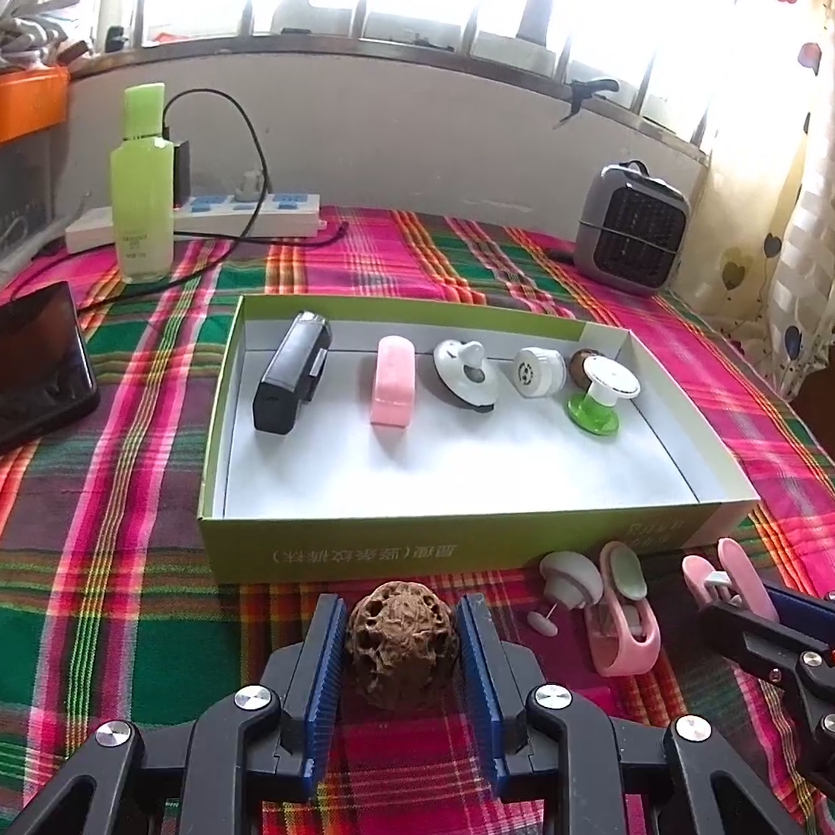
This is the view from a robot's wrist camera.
Q: If a detector's box slid from the brown wrinkled walnut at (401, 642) onto the phone by mistake, did it slide right or left?
A: left
Q: If I want to set a napkin beside the phone on the side facing the brown wrinkled walnut, which side of the phone is that in the image, left or right?
A: right
Q: With only the camera's flash lighting them and equally reflective surfaces, which should I tell someone will look brighter, the brown wrinkled walnut or the phone?
A: the brown wrinkled walnut
